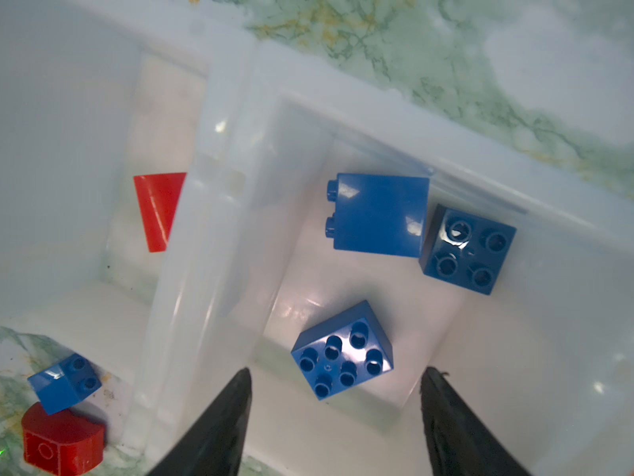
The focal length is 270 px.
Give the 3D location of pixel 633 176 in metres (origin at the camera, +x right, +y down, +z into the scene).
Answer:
(0.148, -0.027, 0.113)

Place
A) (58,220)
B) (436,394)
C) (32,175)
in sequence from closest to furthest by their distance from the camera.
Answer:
(436,394), (32,175), (58,220)

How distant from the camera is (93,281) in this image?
7.73 inches

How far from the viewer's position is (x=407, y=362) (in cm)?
15.7

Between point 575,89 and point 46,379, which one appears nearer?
point 575,89

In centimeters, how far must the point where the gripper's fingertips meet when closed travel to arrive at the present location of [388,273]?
7.0

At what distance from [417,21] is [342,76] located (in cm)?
9.4

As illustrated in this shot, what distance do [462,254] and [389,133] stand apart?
0.261 ft

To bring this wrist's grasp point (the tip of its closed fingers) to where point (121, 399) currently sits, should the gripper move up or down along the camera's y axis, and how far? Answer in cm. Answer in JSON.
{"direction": "down", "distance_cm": 7.1}

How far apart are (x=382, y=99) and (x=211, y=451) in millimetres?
88

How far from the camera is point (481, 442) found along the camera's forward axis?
0.203 ft

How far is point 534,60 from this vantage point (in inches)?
4.49

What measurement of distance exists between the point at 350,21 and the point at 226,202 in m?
0.114

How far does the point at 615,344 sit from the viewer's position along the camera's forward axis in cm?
6.1

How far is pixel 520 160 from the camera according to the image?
59 mm

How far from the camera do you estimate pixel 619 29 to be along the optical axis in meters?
0.104

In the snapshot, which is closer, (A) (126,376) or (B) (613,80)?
(B) (613,80)

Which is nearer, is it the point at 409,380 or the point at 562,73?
the point at 562,73

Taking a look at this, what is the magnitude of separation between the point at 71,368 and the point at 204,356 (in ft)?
0.633

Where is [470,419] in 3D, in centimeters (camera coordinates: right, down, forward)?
(4.1, 4.5, 6.9)

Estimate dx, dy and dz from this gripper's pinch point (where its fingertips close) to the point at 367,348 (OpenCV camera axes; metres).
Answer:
(0.021, 0.006, 0.045)

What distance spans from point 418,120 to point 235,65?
0.049 meters

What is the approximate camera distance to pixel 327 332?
145 millimetres

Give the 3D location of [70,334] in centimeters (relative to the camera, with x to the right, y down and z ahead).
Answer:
(-13.7, 5.1, 16.0)

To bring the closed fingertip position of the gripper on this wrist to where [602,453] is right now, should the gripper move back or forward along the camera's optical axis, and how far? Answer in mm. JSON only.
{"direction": "back", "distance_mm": 29}

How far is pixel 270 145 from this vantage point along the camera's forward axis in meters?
0.073

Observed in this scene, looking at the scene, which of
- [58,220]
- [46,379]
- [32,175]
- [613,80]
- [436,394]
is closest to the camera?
[436,394]
